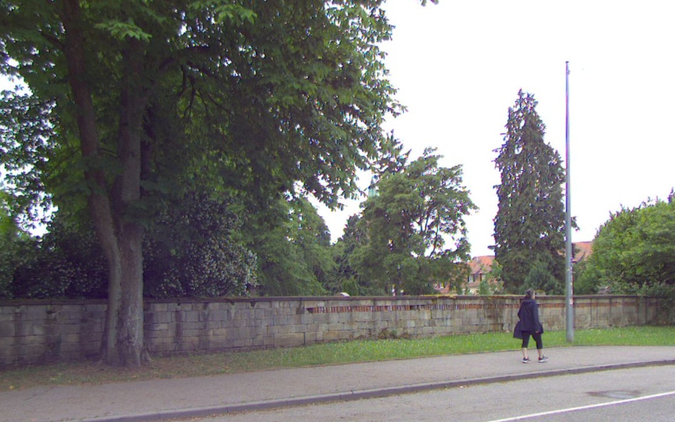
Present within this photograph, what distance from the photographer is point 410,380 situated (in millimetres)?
10532

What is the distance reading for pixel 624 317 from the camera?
27.4 metres

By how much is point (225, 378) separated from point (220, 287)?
5991 mm

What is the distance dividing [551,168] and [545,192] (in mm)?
3884

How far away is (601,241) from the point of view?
3390 cm

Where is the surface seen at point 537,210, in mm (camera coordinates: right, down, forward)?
(17650, 97, 56421)

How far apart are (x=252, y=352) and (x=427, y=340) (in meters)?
5.28

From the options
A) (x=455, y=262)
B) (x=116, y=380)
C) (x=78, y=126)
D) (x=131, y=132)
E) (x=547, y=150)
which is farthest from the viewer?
(x=455, y=262)

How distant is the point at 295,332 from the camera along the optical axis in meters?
16.4

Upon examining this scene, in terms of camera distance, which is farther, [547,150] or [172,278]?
[547,150]

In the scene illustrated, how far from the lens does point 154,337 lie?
14094 mm

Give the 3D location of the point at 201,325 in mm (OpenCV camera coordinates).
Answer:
(-3377, 2701, 14768)

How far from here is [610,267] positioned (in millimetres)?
31909

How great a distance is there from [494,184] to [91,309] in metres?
50.6

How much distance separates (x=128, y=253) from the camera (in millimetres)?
12124

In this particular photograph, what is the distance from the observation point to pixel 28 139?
15796mm

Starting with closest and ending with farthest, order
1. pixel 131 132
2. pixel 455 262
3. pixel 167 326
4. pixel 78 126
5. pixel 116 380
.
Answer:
pixel 116 380 → pixel 78 126 → pixel 131 132 → pixel 167 326 → pixel 455 262

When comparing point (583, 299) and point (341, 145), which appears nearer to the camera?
point (341, 145)

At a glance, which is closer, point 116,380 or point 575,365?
point 116,380

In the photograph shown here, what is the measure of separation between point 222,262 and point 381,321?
5.59m

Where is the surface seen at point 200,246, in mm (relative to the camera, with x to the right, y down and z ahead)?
(-3408, 833, 14913)

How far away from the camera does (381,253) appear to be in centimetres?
5997

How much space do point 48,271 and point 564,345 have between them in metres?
13.2
